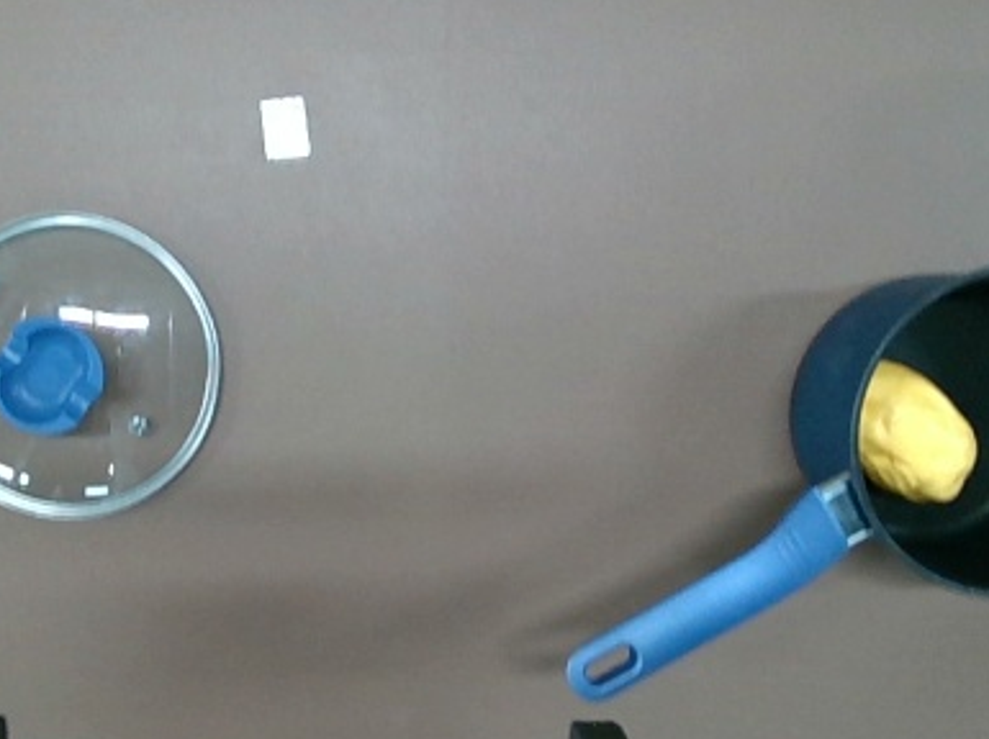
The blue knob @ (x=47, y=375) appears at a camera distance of 20.2 in.
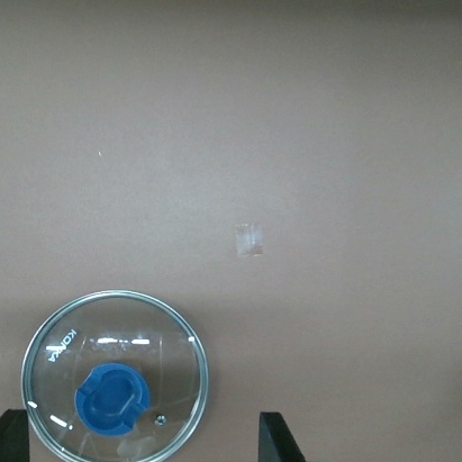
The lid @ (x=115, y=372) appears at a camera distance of 14.1 in.
